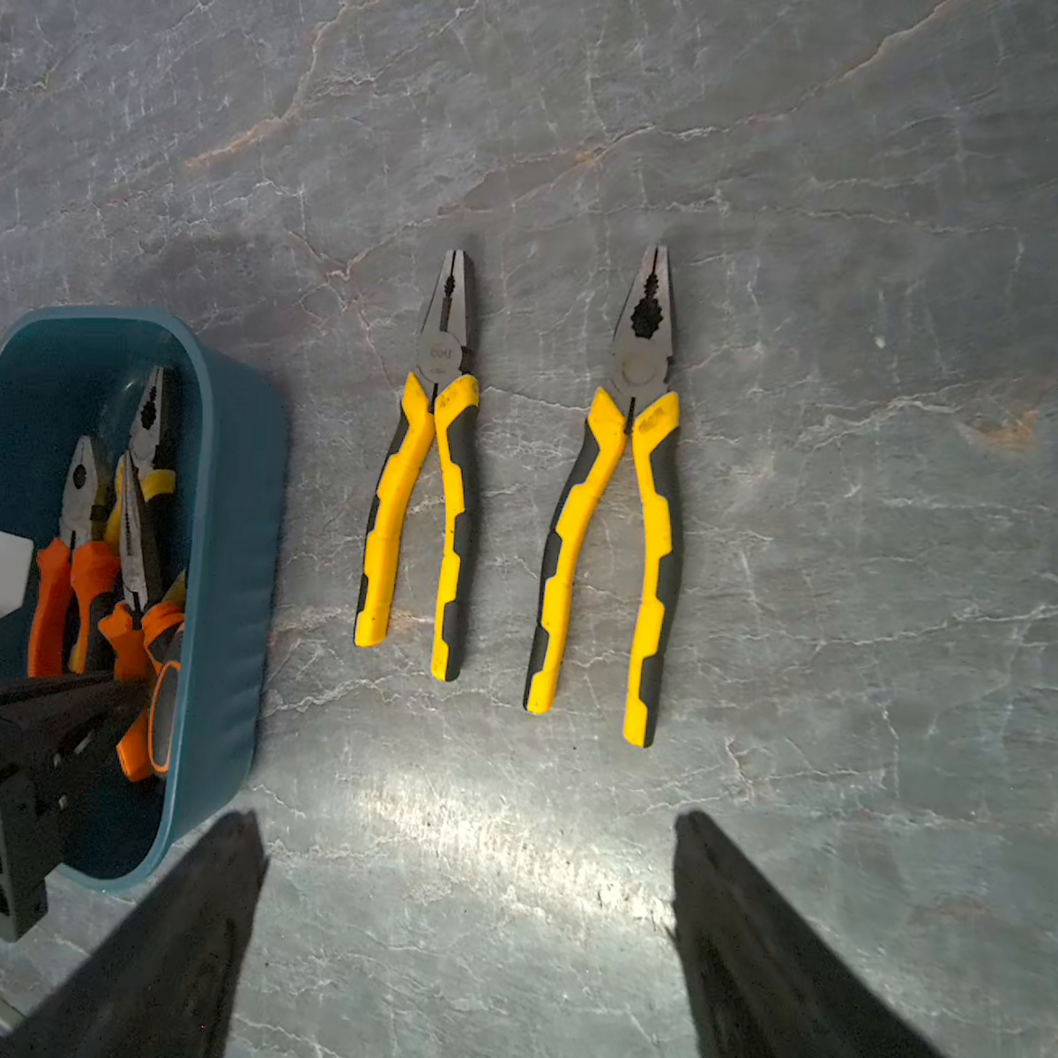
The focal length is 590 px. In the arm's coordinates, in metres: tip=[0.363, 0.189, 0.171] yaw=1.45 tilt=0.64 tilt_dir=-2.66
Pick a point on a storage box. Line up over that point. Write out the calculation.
Storage box: at (238, 514)
Where the gripper would land: (613, 668)
Error right in the image ≈ -0.162 m
Error up in the image ≈ 0.059 m
Image right, in the arm's axes = (cos(yaw), sin(yaw)) = (cos(1.45), sin(1.45)) = (0.121, 0.993)
Image up, in the arm's axes = (-sin(yaw), cos(yaw)) = (-0.993, 0.121)
Move = error right × image right + error up × image up = -0.162 × (0.121, 0.993) + 0.059 × (-0.993, 0.121) = (-0.078, -0.154) m
New position = tip + move = (0.363, 0.189) + (-0.078, -0.154) = (0.285, 0.035) m
Distance to move = √((-0.078)² + (-0.154)²) = 0.173 m
Lined up already (within 0.02 m)? 0.173 ≥ 0.02, so no
